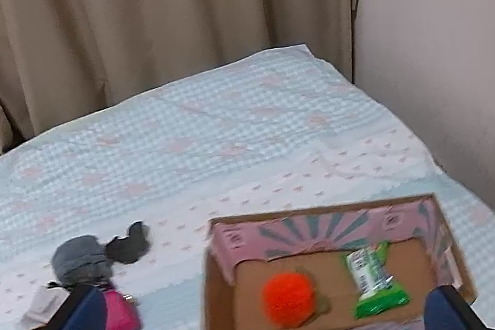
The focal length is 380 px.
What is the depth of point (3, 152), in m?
0.89
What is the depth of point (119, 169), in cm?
75.7
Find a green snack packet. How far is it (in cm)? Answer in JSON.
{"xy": [376, 281], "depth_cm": 47.6}
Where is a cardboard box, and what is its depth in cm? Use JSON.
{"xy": [323, 232], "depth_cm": 53.2}
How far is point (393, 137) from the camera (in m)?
0.74
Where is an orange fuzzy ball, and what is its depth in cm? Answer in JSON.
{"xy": [289, 299], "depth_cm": 46.7}
